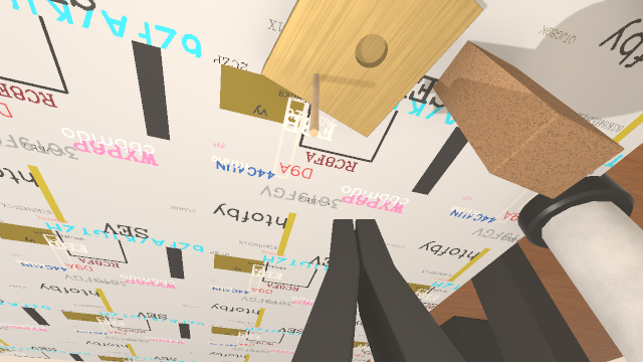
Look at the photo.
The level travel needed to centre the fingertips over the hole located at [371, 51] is 0.032 metres.
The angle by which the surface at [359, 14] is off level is 0 degrees.
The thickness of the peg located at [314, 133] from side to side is 0.004 metres.
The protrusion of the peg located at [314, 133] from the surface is 0.065 metres.
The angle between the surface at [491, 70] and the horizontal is 90 degrees.
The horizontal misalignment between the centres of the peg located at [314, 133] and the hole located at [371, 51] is 0.037 metres.
